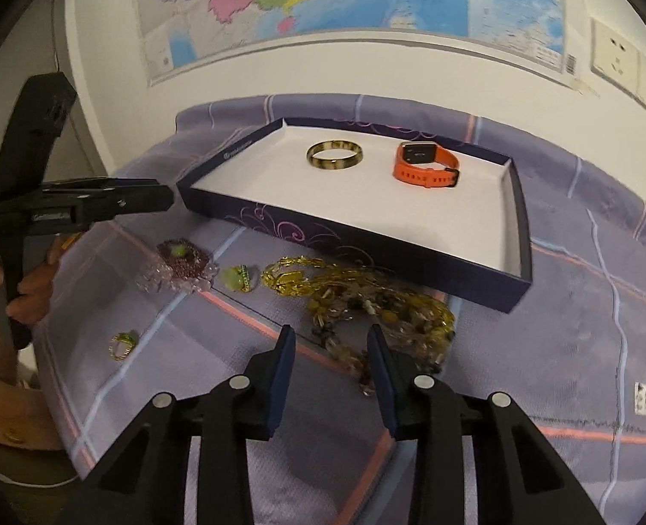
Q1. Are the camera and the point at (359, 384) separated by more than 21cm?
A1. Nope.

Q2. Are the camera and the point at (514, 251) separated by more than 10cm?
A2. Yep.

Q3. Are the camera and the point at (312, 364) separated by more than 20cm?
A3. Nope.

